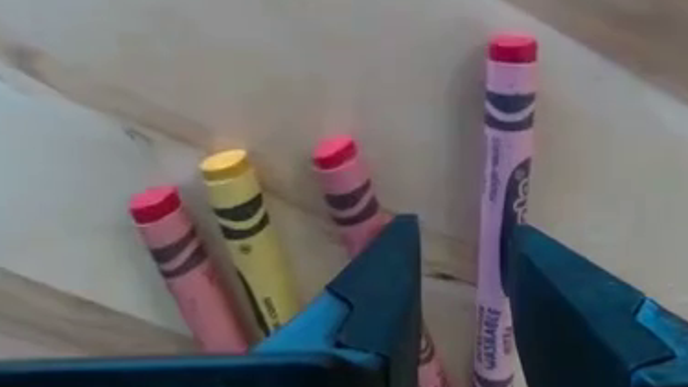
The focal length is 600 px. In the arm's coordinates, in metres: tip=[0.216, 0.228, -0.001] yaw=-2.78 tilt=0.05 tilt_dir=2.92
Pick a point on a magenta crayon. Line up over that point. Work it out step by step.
Magenta crayon: at (503, 161)
Going straight down, the gripper lands at: (473, 221)
Error right in the image ≈ 0.004 m
Error up in the image ≈ 0.016 m
Image right, in the arm's axes = (cos(yaw), sin(yaw)) = (cos(-2.78), sin(-2.78)) = (-0.935, -0.354)
Image up, in the arm's axes = (-sin(yaw), cos(yaw)) = (0.354, -0.935)
Move = error right · image right + error up · image up = 0.004 · (-0.935, -0.354) + 0.016 · (0.354, -0.935) = (0.002, -0.016) m
Target = tip + move = (0.216, 0.228) + (0.002, -0.016) = (0.218, 0.212) m
Length of the move = √(0.002² + (-0.016)²) = 0.016 m
Already lined up (within 0.02 m)? 0.016 < 0.02, so yes
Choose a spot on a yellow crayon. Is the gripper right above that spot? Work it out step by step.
Yellow crayon: at (241, 225)
Going straight down, the gripper lands at: (473, 221)
Error right in the image ≈ -0.042 m
Error up in the image ≈ 0.004 m
Image right, in the arm's axes = (cos(yaw), sin(yaw)) = (cos(-2.78), sin(-2.78)) = (-0.935, -0.354)
Image up, in the arm's axes = (-sin(yaw), cos(yaw)) = (0.354, -0.935)
Move = error right · image right + error up · image up = -0.042 · (-0.935, -0.354) + 0.004 · (0.354, -0.935) = (0.041, 0.011) m
Target = tip + move = (0.216, 0.228) + (0.041, 0.011) = (0.257, 0.239) m
Length of the move = √(0.041² + 0.011²) = 0.042 m
Lined up (within 0.02 m)? 0.042 ≥ 0.02, so no
